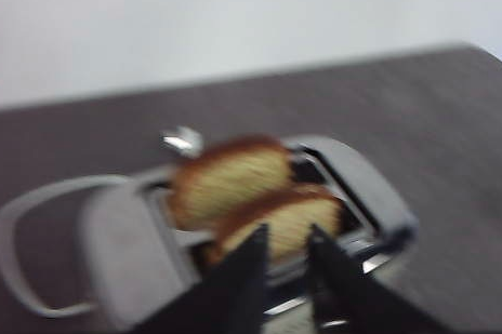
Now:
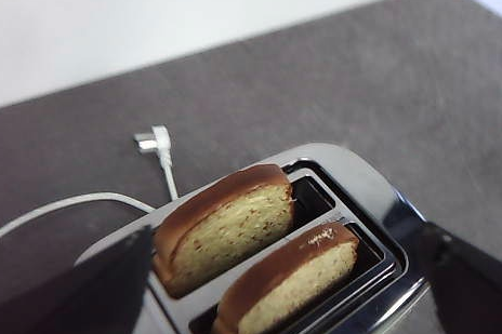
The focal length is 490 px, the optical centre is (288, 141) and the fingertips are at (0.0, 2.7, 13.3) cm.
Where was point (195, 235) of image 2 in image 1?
[200, 178]
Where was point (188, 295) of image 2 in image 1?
[192, 231]
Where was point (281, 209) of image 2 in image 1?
[281, 180]
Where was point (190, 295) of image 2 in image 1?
[194, 231]
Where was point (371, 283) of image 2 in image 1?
[349, 242]
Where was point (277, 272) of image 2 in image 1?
[259, 207]
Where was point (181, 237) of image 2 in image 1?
[190, 177]
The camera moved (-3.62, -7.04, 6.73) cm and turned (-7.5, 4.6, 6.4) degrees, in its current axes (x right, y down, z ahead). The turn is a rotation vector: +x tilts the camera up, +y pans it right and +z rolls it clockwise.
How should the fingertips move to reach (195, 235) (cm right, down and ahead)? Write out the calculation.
Same point in image 1: (200, 178)
Lens distortion: small
Corrected for the turn = (200, 178) rotated by (7.5, -4.6, -6.4) degrees = (160, 126)
Disparity in y = 126 - 235 = -109 px
Pixels from centre = 126 - 141 = -15 px
Depth = (focal length * move down - pixels from centre * move ahead) / disparity = (490 * (-7.04) - (-15) * 6.73) / (-109) = (-3449.6 - (-100.95)) / (-109) = -3348.65 / (-109) = 30.7 cm
Right of the camera = (x - centre x) * depth / focal length = (195 - 288) * 30.7 / 490 = -5.8 cm
Down from the camera = (y - centre y) * depth / focal length = (235 - 141) * 30.7 / 490 = 5.9 cm
From the fingertips = (right, down, depth) - fingertips = (-5.8, 5.9, 30.7) - (0.0, 2.7, 13.3) = (-5.8, 3.2, 17.4) cm
Between the fingers? no
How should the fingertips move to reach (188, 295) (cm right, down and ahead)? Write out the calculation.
Same point in image 1: (192, 231)
Lens distortion: small
Corrected for the turn = (192, 231) rotated by (7.5, -4.6, -6.4) degrees = (160, 179)
Disparity in y = 179 - 295 = -116 px
Pixels from centre = 179 - 141 = 38 px
Depth = (focal length * move down - pixels from centre * move ahead) / disparity = (490 * (-7.04) - 38 * 6.73) / (-116) = (-3449.6 - 255.74) / (-116) = -3705.34 / (-116) = 31.9 cm
Right of the camera = (x - centre x) * depth / focal length = (188 - 288) * 31.9 / 490 = -6.5 cm
Down from the camera = (y - centre y) * depth / focal length = (295 - 141) * 31.9 / 490 = 10.0 cm
From the fingertips = (right, down, depth) - fingertips = (-6.5, 10.0, 31.9) - (0.0, 2.7, 13.3) = (-6.5, 7.3, 18.6) cm
Between the fingers? no
